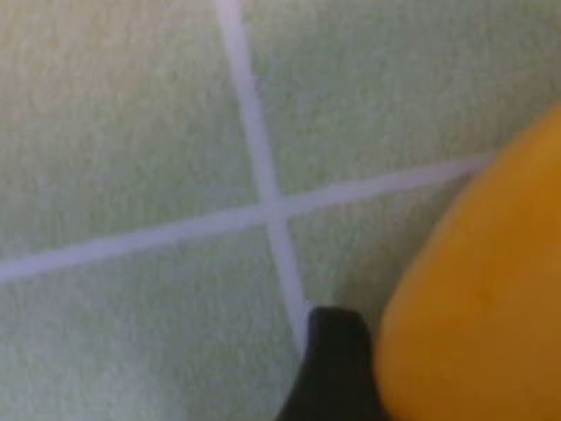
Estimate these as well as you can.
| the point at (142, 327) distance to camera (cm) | 12.2 |
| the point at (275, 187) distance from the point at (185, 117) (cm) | 1.5 |
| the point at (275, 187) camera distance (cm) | 11.5 |
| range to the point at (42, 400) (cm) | 12.5 |
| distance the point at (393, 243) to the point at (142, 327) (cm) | 3.8 |
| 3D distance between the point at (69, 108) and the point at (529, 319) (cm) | 6.3 |
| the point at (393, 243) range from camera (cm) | 11.8 |
